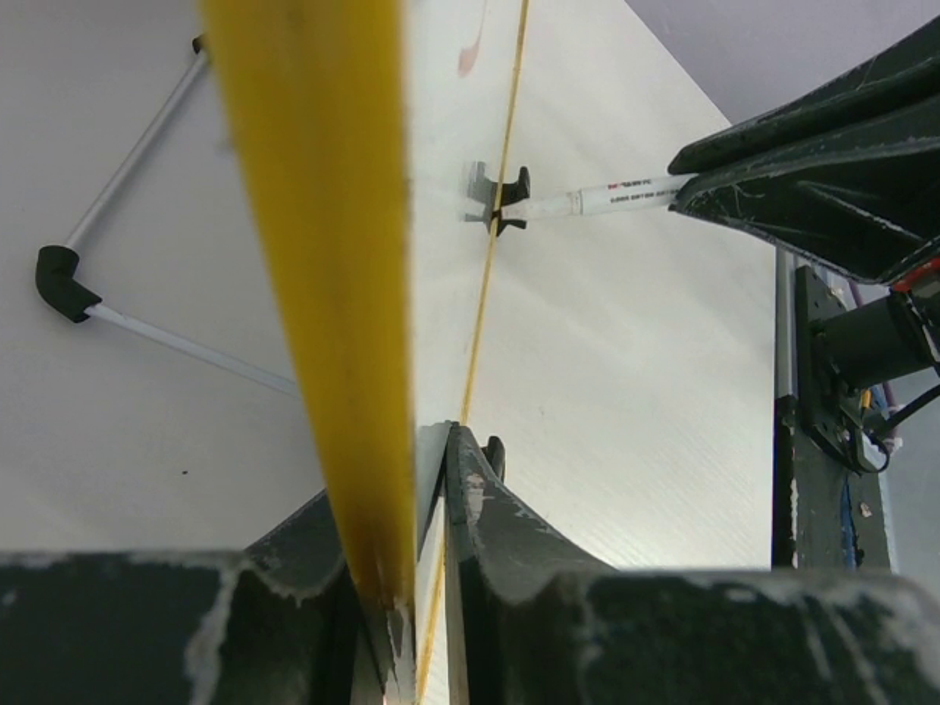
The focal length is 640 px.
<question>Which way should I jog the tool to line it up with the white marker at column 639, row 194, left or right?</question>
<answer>Pretty sure it's right.</answer>
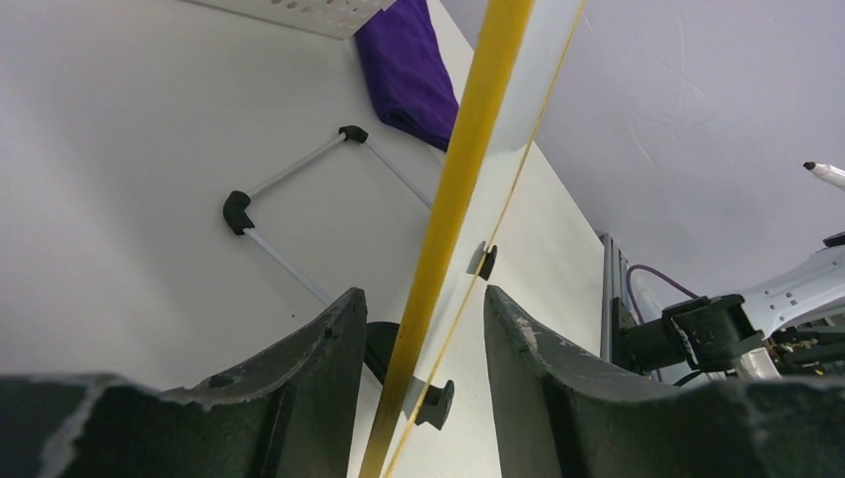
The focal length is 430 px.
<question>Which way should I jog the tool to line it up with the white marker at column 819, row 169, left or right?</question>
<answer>Pretty sure it's right.</answer>
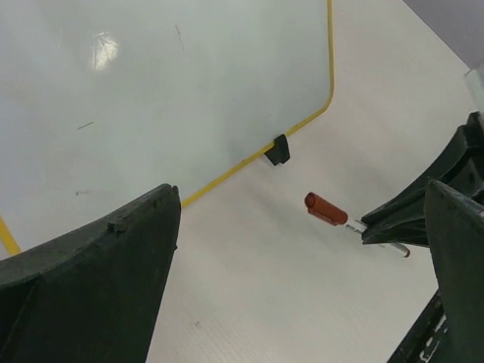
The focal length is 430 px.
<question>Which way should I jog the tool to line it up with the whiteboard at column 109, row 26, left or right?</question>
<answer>Pretty sure it's left.</answer>
